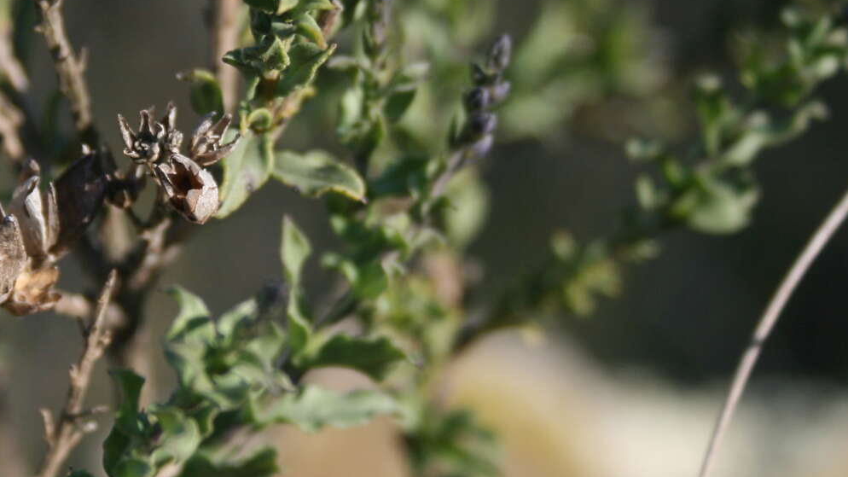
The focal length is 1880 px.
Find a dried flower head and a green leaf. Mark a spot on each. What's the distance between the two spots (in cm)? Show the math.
Dried flower head: at (0, 235), depth ≈ 15.7 cm
Green leaf: at (332, 407), depth ≈ 17.8 cm
Difference across the image ≈ 3.4 cm
Depth difference = 17.8 - 15.7 = 2.1 cm
Distance = sqrt(difference across the image^2 + depth difference^2) = sqrt(3.4^2 + 2.1^2) = 4.0 cm
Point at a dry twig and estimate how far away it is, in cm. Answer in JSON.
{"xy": [43, 5], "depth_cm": 16.4}
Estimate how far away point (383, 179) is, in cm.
18.3
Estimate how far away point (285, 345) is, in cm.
18.0
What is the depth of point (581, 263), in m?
0.211
